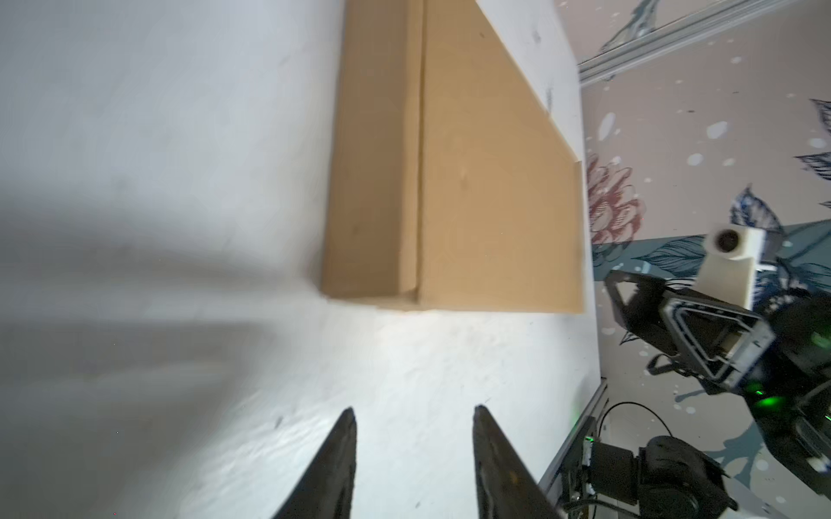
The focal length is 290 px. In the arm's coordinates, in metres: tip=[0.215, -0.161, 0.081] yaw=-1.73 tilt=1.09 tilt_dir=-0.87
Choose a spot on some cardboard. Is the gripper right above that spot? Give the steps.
Cardboard: at (454, 222)
Spot straight below the gripper: (311, 397)
Offset right in the picture ~ 0.021 m
Offset up in the picture ~ 0.069 m
Picture right, in the arm's axes = (cos(yaw), sin(yaw)) = (cos(-1.73), sin(-1.73)) = (-0.159, -0.987)
Picture up, in the arm's axes = (-sin(yaw), cos(yaw)) = (0.987, -0.159)
Move = offset right * picture right + offset up * picture up = 0.021 * (-0.159, -0.987) + 0.069 * (0.987, -0.159) = (0.065, -0.032) m
New position = tip + move = (0.215, -0.161) + (0.065, -0.032) = (0.280, -0.193) m
Length of the move = sqrt(0.065**2 + (-0.032)**2) = 0.072 m
Lined up (within 0.02 m)? 0.072 >= 0.02, so no
